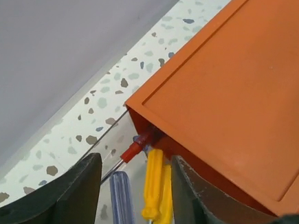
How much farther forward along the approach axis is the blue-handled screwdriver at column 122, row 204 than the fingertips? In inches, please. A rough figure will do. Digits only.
1
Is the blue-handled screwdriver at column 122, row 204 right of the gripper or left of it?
left
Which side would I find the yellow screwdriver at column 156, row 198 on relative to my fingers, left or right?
right
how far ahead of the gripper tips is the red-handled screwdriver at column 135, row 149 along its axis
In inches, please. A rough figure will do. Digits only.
3
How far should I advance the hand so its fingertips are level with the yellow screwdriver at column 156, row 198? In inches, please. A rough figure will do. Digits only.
1
